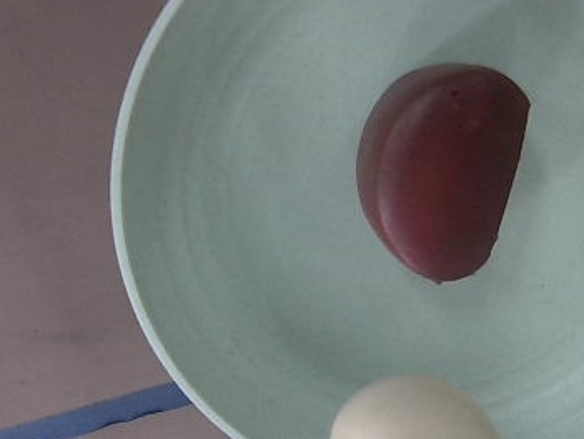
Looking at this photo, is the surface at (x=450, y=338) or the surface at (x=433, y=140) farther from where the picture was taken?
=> surface at (x=450, y=338)
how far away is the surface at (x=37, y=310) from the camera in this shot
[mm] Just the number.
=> 261
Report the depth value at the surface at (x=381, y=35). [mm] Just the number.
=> 237
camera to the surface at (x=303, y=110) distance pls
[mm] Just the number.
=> 242
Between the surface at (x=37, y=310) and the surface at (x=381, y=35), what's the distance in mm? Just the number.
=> 142
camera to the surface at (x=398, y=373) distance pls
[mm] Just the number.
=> 261
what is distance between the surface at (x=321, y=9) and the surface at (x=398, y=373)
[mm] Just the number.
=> 122
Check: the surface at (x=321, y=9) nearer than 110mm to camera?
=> no
